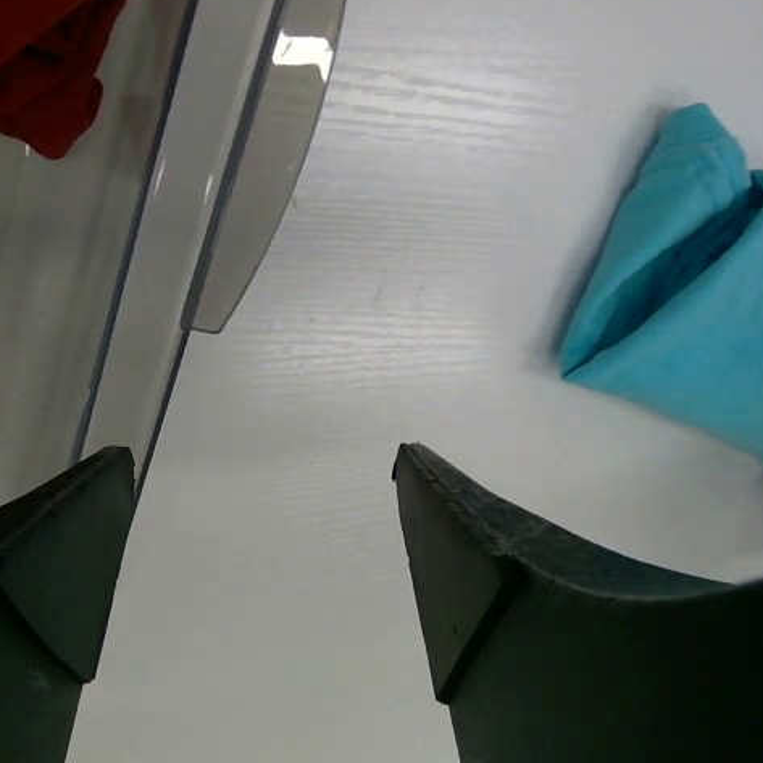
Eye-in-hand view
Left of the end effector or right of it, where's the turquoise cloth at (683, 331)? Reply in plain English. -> Relative to my fingers, the turquoise cloth is on my right.
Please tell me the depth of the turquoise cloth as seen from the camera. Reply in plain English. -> As far as I can tell, the turquoise cloth is 9.6 inches from the camera.
